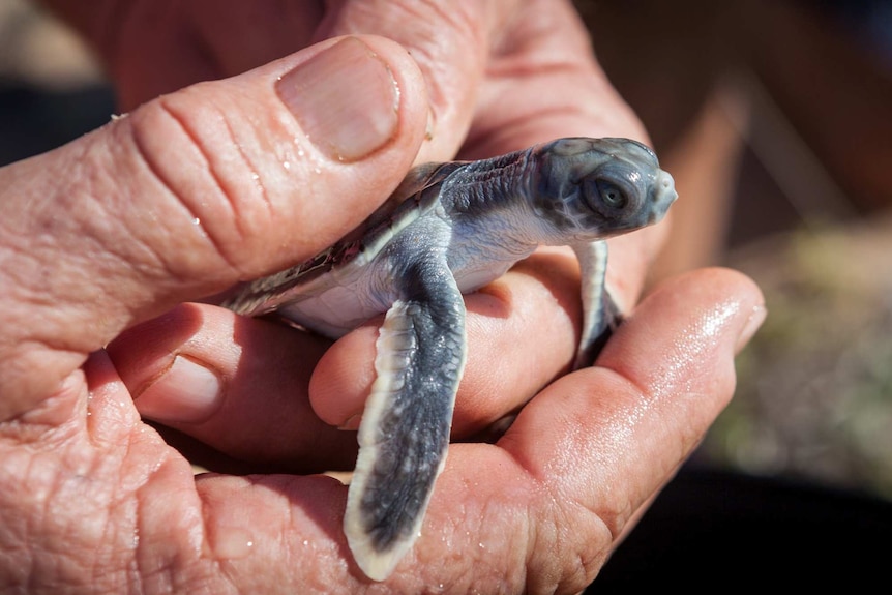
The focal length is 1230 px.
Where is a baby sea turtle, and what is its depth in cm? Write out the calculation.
Position in the image: (428, 299)
Edge pixels: (345, 532), (581, 138)
Apparent size = sqrt((581 - 345)^2 + (532 - 138)^2) = 459 px
Actual size ≈ 6.6 cm
Distance = focal length * actual size / apparent size = 1230 * 6.6 / 459 = 17.7 cm
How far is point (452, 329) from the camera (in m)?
0.168
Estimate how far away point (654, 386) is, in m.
0.183
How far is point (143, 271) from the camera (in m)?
0.154
